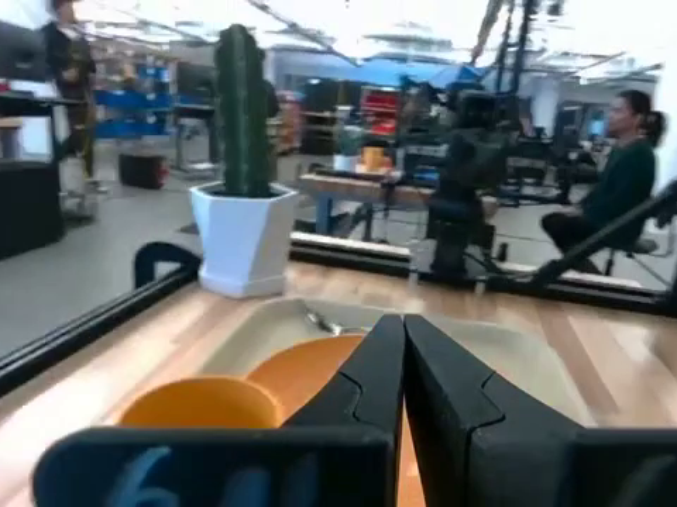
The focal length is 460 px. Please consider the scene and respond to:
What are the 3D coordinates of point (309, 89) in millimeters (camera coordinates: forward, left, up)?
(4363, 268, 1560)

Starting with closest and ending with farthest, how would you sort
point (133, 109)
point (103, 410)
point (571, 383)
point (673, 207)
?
point (103, 410) < point (571, 383) < point (673, 207) < point (133, 109)

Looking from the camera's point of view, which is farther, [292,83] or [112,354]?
[292,83]

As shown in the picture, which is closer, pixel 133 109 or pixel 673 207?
pixel 673 207

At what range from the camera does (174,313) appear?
58.1 cm

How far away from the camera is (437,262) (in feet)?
2.471

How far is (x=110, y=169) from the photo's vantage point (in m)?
5.214

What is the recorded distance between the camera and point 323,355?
0.457 meters

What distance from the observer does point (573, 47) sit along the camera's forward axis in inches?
158.46

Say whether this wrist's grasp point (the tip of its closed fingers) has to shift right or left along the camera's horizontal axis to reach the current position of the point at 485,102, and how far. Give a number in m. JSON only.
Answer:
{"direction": "right", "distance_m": 0.171}

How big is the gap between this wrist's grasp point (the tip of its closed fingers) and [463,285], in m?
0.662

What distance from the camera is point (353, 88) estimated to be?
430.2 centimetres

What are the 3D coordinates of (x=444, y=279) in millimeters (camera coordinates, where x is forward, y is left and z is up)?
(743, -176, -43)

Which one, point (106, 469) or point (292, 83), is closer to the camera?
point (106, 469)

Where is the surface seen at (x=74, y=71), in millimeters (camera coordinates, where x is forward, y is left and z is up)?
(3857, 2165, 1500)

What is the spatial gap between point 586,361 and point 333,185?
1356 millimetres

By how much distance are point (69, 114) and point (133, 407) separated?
4397 mm

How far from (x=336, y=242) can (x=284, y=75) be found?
12.849 ft

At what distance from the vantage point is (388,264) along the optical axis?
78.1cm

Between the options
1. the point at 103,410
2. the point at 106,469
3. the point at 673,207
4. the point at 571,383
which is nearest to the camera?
the point at 106,469

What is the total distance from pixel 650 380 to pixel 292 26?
4.387 m

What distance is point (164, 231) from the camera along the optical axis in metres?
3.856

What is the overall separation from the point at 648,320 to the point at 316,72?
4.133m

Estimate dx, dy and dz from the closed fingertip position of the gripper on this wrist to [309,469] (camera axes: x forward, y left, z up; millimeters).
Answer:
(-73, 19, 3)

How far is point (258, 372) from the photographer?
0.406m

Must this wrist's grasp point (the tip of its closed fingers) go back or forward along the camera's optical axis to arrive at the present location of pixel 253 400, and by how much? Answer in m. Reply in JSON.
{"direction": "forward", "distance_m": 0.148}

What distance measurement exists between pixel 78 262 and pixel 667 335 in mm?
3343
